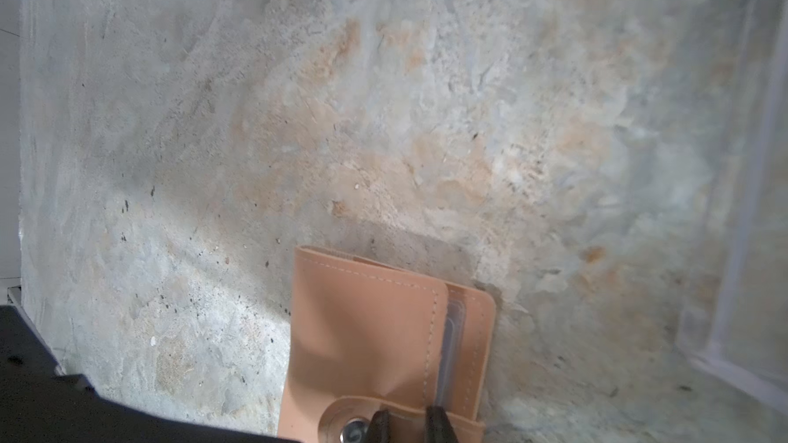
- How far do the fingertips need to slide left or right to match up with the card holder near (366, 330)?
- Left by 0.7 inches
- Vertically, in the tool's frame, how far is it from the tool tip's line to the card holder near (366, 330)?
- Up by 0.5 inches
- How far forward until the jaws are level with the card holder near (366, 330)?
- Approx. 1.0 inches
